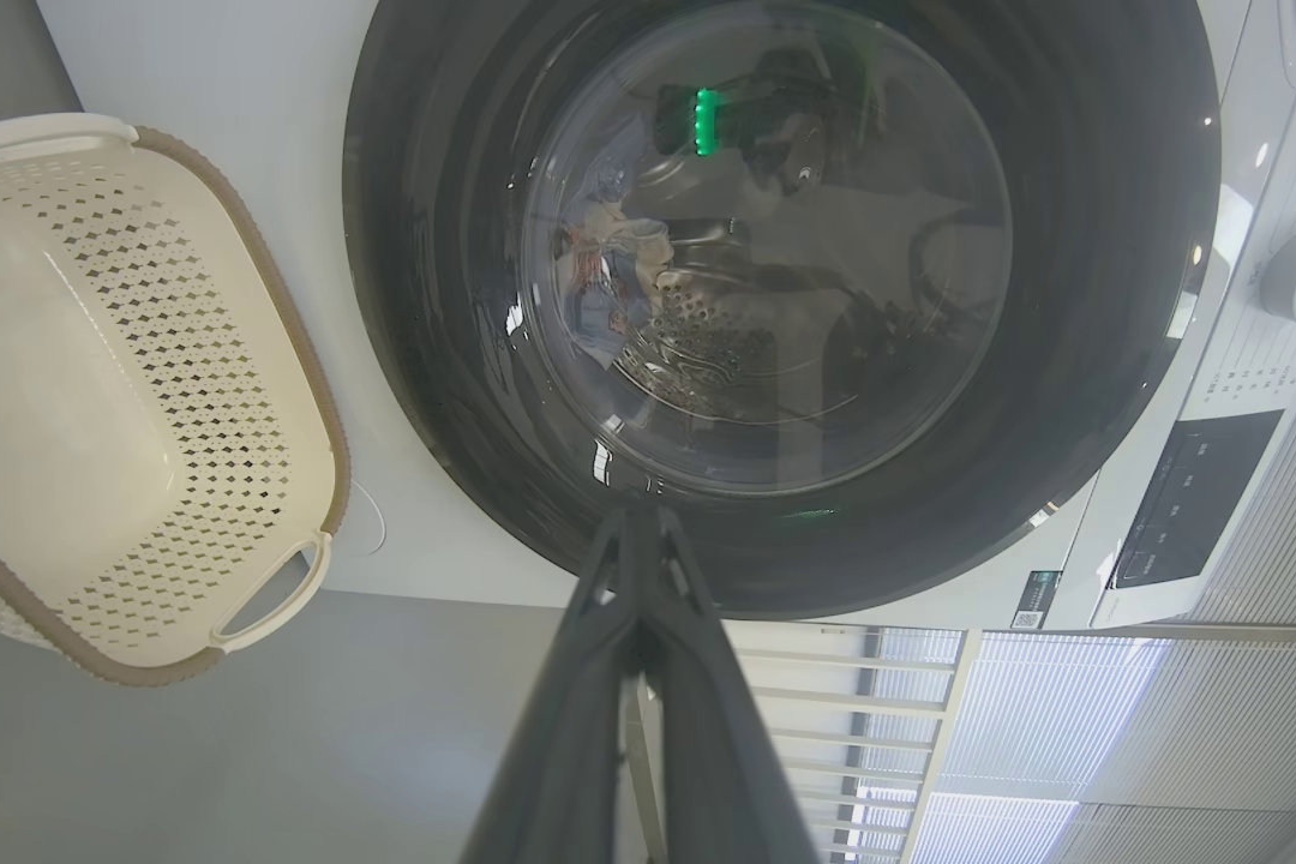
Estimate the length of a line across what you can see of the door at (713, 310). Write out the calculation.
Actual size ≈ 43.8 cm
Opposite edges: (361, 310), (1173, 310)
Size in the image = 1173 - 361 = 812 px
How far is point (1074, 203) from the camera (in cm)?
28.1
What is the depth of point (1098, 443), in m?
0.32
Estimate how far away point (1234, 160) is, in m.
0.28
